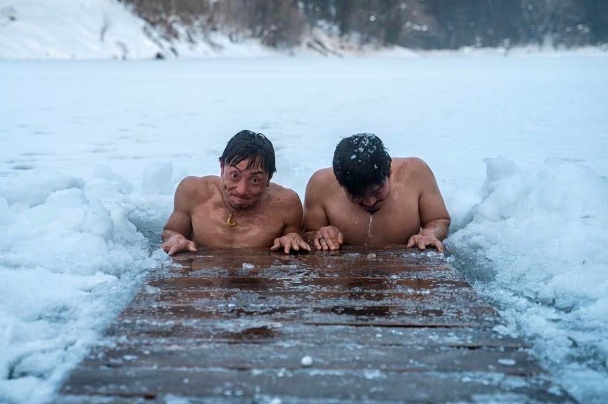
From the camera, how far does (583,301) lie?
96.6 inches

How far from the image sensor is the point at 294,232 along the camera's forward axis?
10.2ft

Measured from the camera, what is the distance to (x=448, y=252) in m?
3.25

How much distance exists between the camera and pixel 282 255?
9.20 ft

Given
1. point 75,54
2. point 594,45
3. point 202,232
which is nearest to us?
point 202,232

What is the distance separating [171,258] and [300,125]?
525cm

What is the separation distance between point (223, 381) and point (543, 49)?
156 ft

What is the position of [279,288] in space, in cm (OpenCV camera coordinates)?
(-9, 30, 232)

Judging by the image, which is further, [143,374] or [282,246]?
[282,246]

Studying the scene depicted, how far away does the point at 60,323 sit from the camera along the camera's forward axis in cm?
216

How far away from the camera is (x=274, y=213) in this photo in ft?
10.2

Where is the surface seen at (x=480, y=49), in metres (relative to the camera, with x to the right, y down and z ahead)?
(12.50, -10.78, 47.12)

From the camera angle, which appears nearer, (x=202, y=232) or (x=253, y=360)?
(x=253, y=360)

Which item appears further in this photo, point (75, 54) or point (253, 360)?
point (75, 54)

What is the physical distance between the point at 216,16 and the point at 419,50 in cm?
1623

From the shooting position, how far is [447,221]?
10.4 ft

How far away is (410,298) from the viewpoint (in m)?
2.19

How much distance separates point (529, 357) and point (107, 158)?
473 centimetres

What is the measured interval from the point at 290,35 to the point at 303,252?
38.1 meters

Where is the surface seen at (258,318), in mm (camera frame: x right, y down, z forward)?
(-138, 350, 1999)

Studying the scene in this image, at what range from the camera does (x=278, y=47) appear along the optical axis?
128 ft

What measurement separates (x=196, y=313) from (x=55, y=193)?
6.03 ft

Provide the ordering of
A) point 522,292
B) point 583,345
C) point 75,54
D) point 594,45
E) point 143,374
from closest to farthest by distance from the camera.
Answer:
point 143,374, point 583,345, point 522,292, point 75,54, point 594,45
